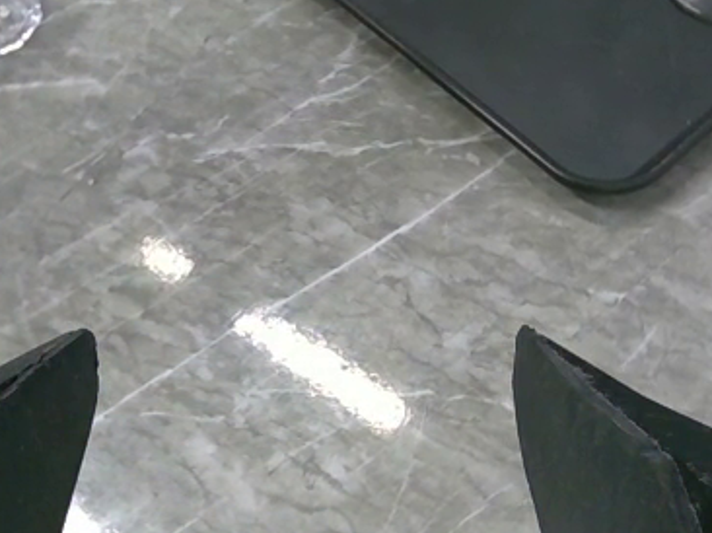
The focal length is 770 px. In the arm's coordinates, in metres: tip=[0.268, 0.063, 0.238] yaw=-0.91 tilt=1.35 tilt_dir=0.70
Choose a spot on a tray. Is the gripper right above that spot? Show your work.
Tray: pixel (539, 16)
Going straight down, the gripper lands at: (420, 516)
Error right in the picture ≈ 0.086 m
Error up in the picture ≈ 0.282 m
Picture right, in the arm's axes = (cos(yaw), sin(yaw)) = (cos(-0.91), sin(-0.91)) = (0.614, -0.790)
Picture up, in the arm's axes = (-sin(yaw), cos(yaw)) = (0.790, 0.614)
Move = error right · picture right + error up · picture up = 0.086 · (0.614, -0.790) + 0.282 · (0.790, 0.614) = (0.276, 0.105) m
Goal = tip + move = (0.268, 0.063) + (0.276, 0.105) = (0.544, 0.168) m
Length of the move = √(0.276² + 0.105²) = 0.295 m
Lined up (within 0.02 m)? 0.295 ≥ 0.02, so no
